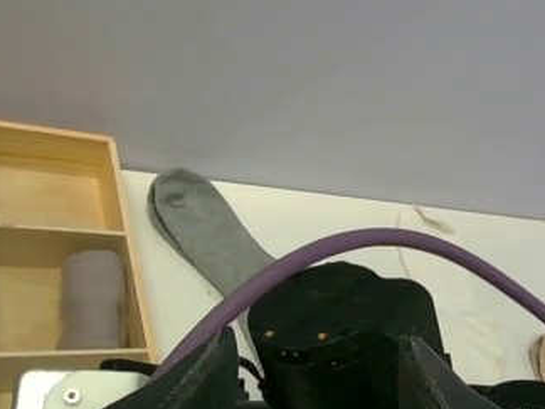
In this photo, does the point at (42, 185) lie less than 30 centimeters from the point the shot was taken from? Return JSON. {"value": false}
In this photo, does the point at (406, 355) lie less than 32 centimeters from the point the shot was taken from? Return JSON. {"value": true}
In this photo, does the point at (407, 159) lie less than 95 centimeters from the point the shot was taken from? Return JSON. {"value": true}
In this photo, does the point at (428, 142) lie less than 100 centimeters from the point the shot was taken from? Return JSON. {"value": true}
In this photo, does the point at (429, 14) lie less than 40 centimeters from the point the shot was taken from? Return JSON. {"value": false}
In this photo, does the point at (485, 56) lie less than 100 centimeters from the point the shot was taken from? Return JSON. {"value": true}
